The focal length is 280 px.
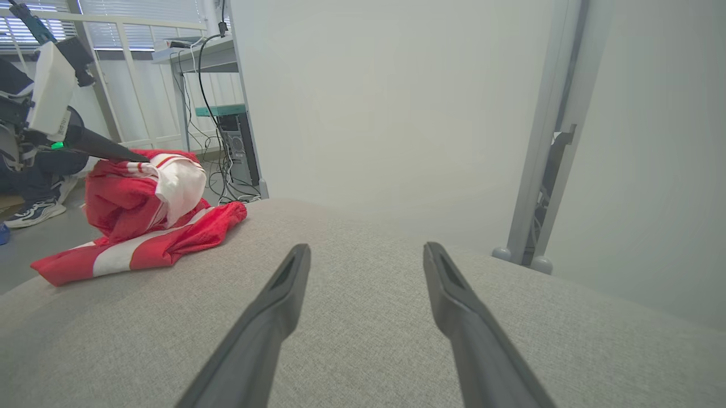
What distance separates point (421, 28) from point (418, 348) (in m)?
0.596

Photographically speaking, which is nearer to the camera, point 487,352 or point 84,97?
point 487,352

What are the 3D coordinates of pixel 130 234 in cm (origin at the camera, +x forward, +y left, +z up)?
(32.8, 27.9, -1.0)

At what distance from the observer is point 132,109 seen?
197.5 centimetres

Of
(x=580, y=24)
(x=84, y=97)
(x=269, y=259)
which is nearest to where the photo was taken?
(x=269, y=259)

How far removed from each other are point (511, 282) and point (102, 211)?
0.471 m

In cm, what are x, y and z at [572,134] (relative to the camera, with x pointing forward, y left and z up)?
(46.0, -35.1, 15.5)

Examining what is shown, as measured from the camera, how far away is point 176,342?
225mm

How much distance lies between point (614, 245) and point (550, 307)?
0.347m

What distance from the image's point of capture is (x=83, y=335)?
242 mm

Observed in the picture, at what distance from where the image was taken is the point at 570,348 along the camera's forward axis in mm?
206

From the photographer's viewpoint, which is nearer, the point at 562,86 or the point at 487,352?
the point at 487,352

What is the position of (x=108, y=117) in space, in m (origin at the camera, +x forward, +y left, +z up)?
(1.900, 1.797, 0.772)

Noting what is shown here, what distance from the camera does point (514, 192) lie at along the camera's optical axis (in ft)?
1.787

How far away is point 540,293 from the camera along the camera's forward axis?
10.75 inches

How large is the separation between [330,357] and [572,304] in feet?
0.747

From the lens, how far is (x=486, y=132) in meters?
0.537

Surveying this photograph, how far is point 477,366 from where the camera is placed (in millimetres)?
63

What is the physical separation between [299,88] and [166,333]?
77.8 centimetres

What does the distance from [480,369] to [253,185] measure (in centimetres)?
181.3

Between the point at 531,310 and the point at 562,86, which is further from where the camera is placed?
the point at 562,86

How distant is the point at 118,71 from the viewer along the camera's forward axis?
1852 mm

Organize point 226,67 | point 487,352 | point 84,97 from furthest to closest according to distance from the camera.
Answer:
1. point 84,97
2. point 226,67
3. point 487,352
